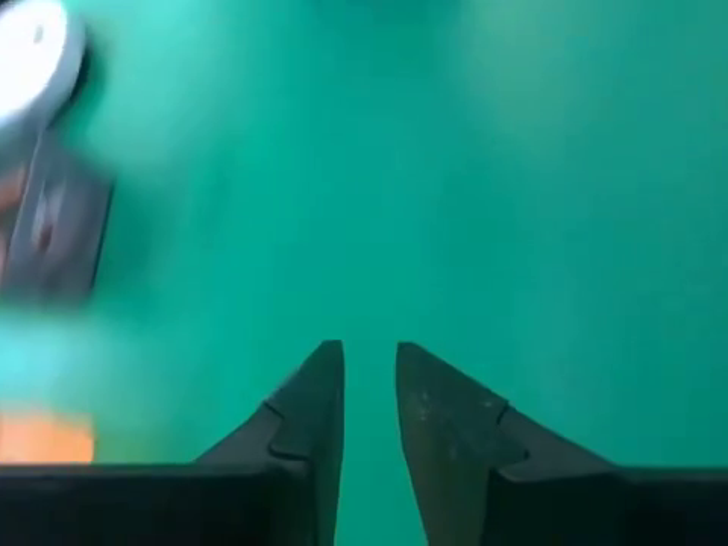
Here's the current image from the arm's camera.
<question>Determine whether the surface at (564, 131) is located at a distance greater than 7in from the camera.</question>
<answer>Yes</answer>
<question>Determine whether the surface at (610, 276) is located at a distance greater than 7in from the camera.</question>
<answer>Yes</answer>
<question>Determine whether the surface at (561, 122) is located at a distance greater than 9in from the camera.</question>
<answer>Yes</answer>
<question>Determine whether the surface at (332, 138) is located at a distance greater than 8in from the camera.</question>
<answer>Yes</answer>
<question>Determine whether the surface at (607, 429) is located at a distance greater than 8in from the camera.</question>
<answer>Yes</answer>
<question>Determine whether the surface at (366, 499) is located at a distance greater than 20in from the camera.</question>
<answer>No</answer>
